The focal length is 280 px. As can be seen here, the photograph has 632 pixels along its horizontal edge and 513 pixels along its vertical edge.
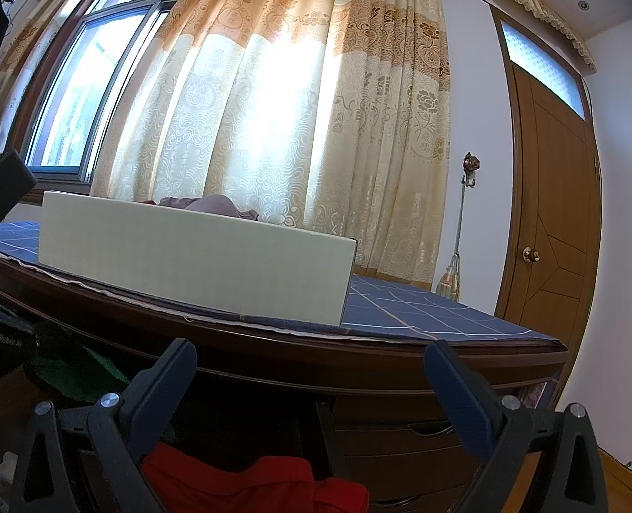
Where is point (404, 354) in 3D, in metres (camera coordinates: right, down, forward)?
(0.079, 0.087, 0.228)

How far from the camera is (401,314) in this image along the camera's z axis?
0.367 metres

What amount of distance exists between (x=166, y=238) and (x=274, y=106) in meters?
0.656

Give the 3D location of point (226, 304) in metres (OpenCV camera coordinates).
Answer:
(-0.082, 0.043, 0.241)

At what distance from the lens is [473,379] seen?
2.80 inches

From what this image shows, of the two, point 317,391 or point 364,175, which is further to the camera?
point 364,175

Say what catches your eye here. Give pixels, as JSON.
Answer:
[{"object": "checked blue cloth", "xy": [419, 307]}]

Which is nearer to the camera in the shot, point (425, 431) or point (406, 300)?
point (425, 431)

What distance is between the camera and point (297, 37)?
2.309 ft

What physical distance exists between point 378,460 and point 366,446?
0.037 m

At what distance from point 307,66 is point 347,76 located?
0.125 m

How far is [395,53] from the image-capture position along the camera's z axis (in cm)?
71.4

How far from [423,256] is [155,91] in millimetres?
1017

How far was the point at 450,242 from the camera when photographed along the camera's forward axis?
0.863 m

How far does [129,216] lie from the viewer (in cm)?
21.6

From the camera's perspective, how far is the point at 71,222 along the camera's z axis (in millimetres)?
207

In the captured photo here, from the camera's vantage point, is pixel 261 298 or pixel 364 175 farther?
pixel 364 175

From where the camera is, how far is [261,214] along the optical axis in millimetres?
765
